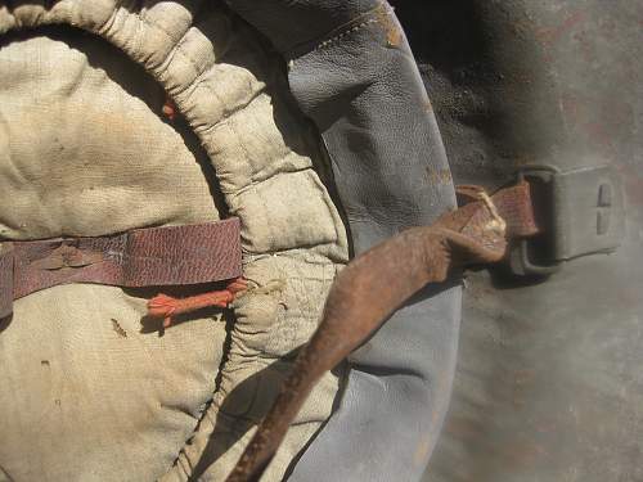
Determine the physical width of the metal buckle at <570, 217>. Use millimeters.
35 mm
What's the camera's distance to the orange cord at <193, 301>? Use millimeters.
That's 308 mm.
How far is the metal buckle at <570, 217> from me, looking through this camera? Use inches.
It's 11.8 in away.
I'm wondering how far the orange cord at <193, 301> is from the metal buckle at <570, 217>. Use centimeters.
~11.1 cm
